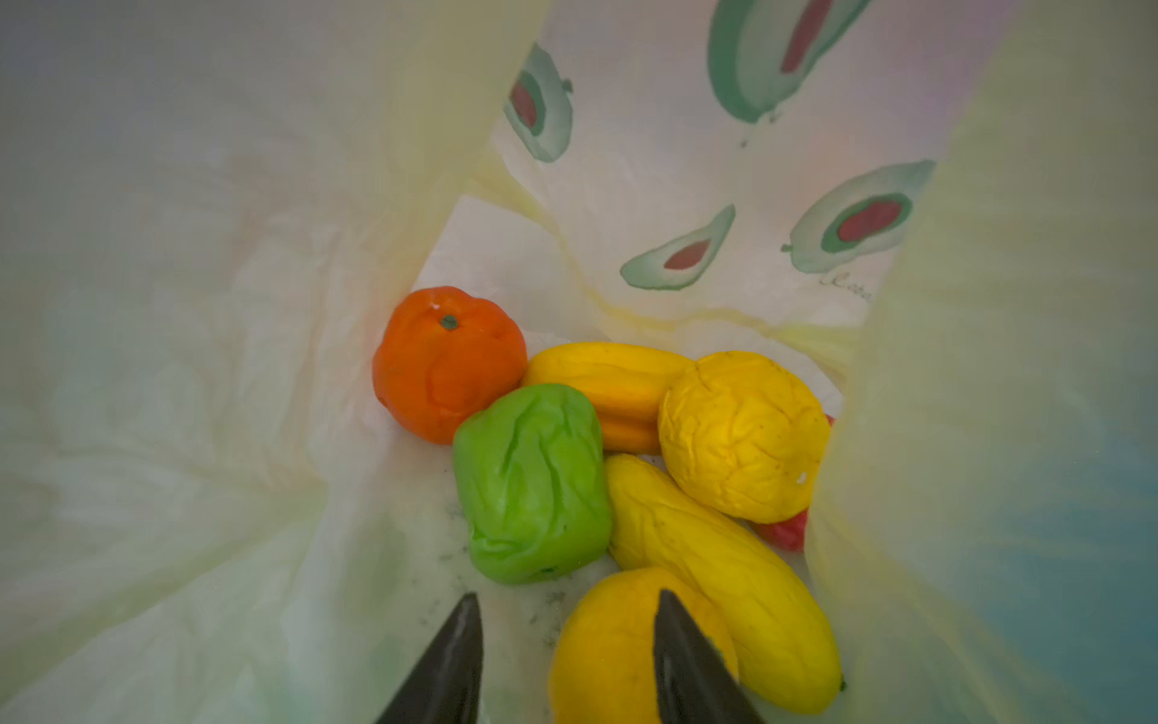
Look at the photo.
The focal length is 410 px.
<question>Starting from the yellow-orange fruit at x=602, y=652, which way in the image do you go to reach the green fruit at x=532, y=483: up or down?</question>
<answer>up</answer>
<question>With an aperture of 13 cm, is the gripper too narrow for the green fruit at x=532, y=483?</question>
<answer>no</answer>
